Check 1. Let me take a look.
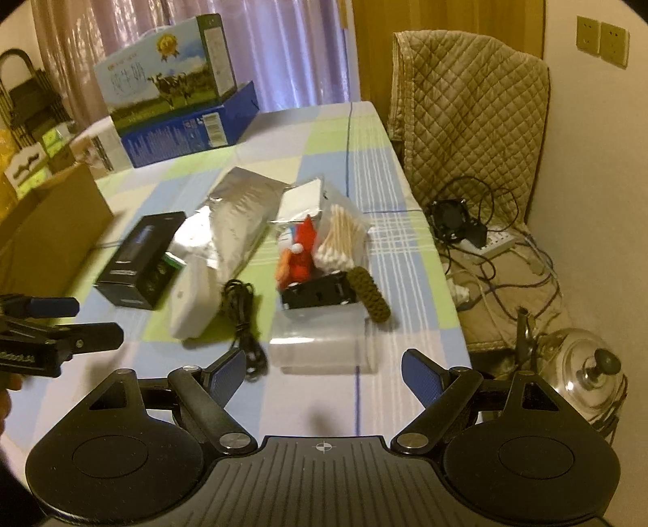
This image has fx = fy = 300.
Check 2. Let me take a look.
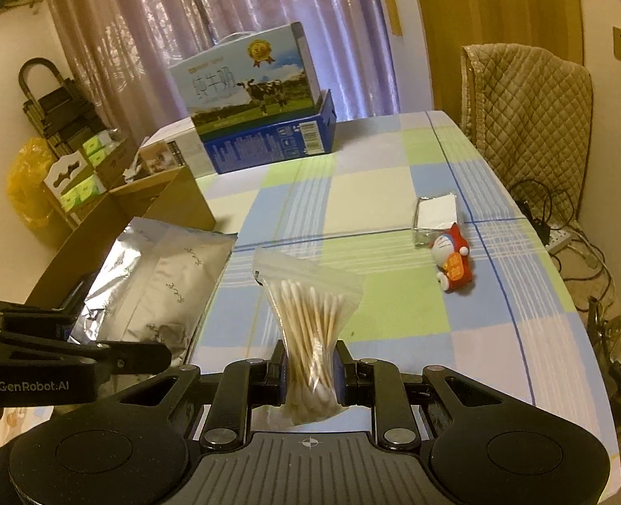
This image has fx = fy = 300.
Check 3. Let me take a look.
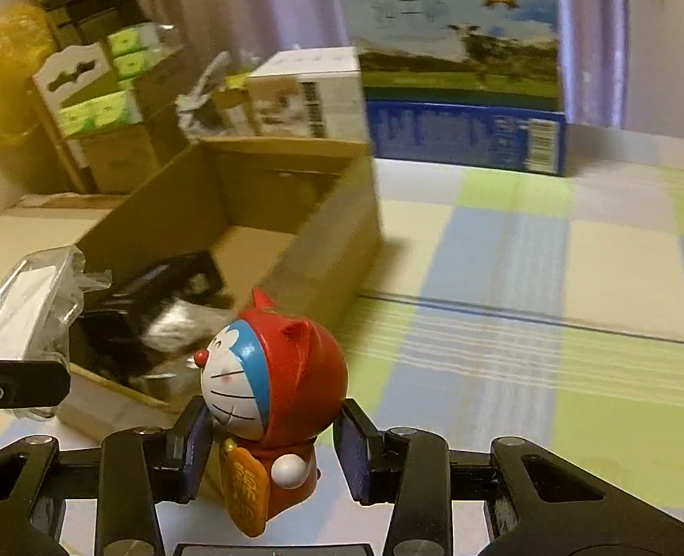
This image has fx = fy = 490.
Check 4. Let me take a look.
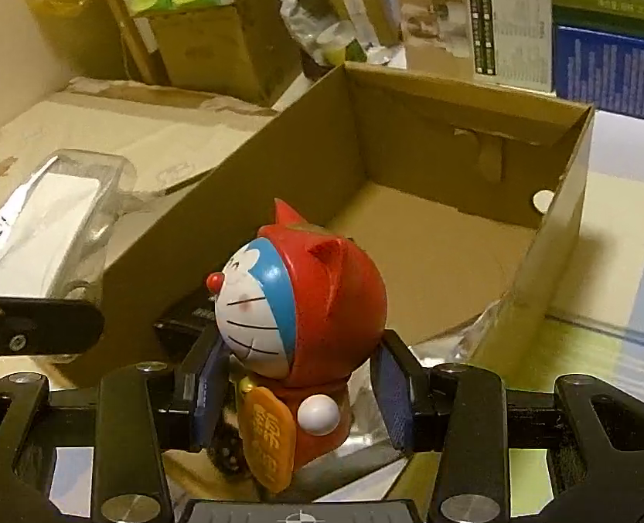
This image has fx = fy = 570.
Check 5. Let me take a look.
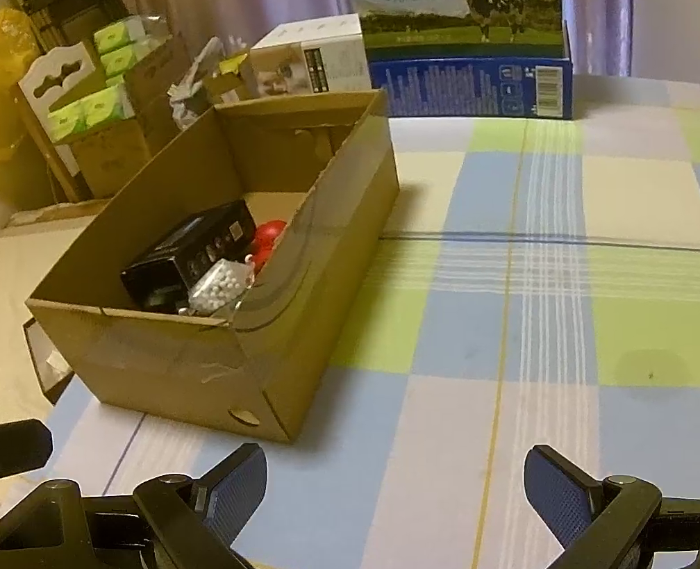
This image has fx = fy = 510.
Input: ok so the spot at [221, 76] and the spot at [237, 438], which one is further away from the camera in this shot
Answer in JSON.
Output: {"result": "spot at [221, 76]"}
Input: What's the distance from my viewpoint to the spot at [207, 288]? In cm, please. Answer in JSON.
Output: {"result_cm": 43.5}
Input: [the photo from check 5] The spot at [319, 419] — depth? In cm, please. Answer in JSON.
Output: {"result_cm": 38.1}
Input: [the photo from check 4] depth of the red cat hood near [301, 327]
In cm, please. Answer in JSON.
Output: {"result_cm": 12.1}
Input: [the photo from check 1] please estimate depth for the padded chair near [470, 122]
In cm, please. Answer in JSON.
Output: {"result_cm": 60.0}
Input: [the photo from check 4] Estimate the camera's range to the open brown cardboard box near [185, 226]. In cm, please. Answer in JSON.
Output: {"result_cm": 37.3}
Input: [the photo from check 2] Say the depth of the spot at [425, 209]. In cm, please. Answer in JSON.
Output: {"result_cm": 39.1}
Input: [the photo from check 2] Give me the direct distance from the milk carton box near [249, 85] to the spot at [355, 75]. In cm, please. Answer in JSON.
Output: {"result_cm": 104.8}
